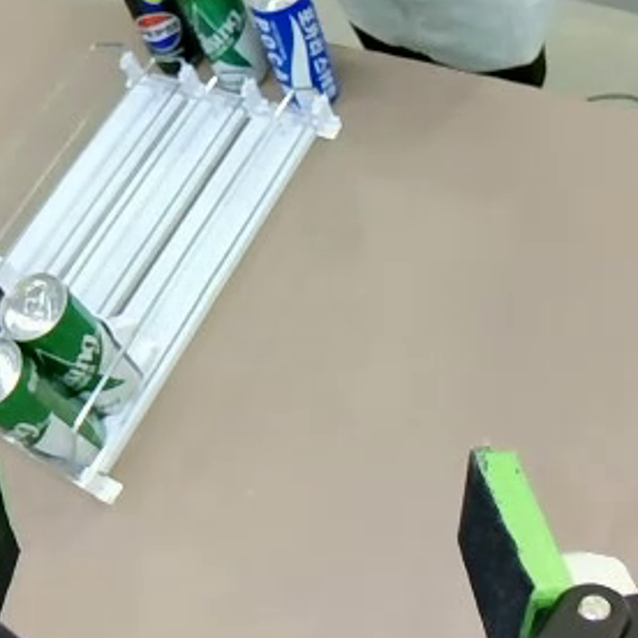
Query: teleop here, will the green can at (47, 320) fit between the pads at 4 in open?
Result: Yes.
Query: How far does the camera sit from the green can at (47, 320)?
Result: 0.534 m.
